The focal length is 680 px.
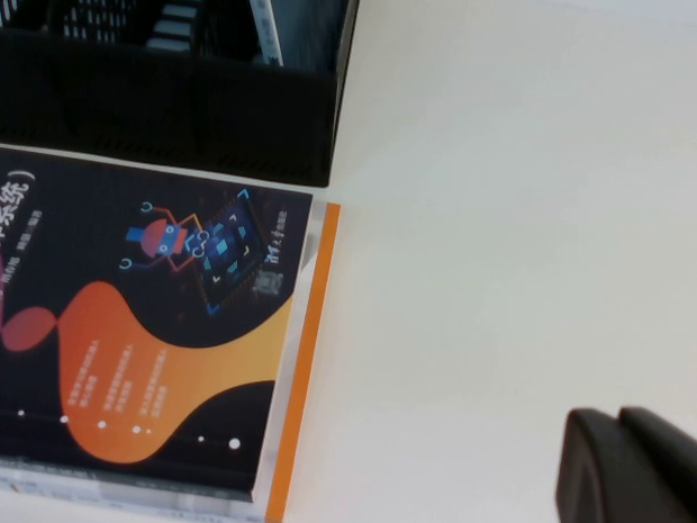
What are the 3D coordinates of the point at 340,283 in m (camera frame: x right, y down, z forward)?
(-0.005, 0.013, 0.378)

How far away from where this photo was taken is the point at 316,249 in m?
0.369

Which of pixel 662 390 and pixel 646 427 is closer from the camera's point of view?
pixel 646 427

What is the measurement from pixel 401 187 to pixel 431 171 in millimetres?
24

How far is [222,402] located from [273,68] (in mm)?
173

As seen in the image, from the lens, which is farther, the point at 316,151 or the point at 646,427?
the point at 316,151

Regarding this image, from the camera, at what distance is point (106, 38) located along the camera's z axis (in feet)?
1.465

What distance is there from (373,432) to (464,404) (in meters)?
0.049

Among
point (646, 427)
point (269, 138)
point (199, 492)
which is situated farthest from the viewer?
point (269, 138)

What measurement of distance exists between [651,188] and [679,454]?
0.378 m

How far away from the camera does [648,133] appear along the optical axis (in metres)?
0.465

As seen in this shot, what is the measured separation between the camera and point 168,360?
0.300 meters

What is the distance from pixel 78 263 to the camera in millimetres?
324

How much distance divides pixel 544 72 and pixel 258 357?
314 millimetres

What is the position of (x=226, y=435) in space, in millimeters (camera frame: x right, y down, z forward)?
(-51, 73, 284)

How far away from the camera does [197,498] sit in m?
0.282

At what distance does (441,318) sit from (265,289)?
103mm

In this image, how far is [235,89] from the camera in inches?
14.51

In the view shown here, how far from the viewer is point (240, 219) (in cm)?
34.5

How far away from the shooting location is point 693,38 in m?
0.528

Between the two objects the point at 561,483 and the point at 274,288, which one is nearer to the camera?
the point at 561,483

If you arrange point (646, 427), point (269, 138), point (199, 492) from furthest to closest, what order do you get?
point (269, 138)
point (199, 492)
point (646, 427)

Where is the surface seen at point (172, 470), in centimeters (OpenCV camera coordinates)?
(-7.1, 8.5, 27.5)
